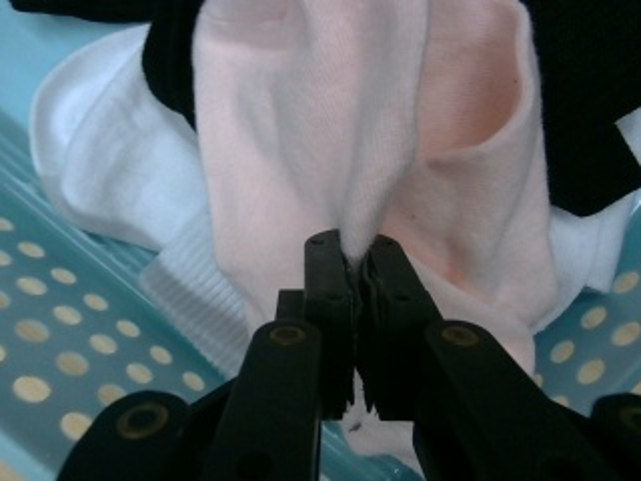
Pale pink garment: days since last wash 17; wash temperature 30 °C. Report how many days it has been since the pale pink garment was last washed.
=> The pale pink garment was last washed 17 days ago.
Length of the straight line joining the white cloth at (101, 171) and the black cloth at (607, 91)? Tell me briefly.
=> About 159 mm apart.
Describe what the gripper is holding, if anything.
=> a pale pink garment
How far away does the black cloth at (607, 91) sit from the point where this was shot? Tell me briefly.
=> 109 mm, roughly.
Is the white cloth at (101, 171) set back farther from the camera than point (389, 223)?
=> yes
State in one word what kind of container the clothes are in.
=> basket
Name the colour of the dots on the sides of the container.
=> cream or pale beige
